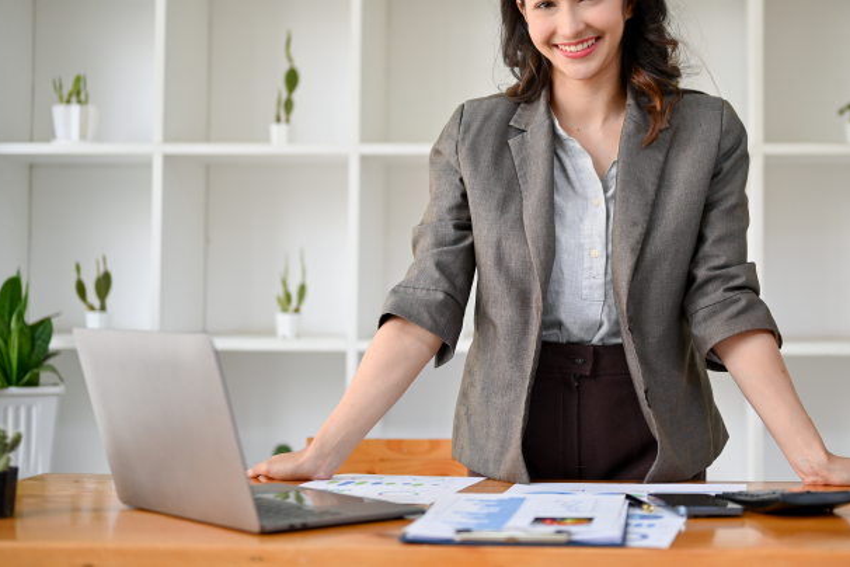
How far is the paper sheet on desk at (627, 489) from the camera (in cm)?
114.6
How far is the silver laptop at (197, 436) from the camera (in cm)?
96.0
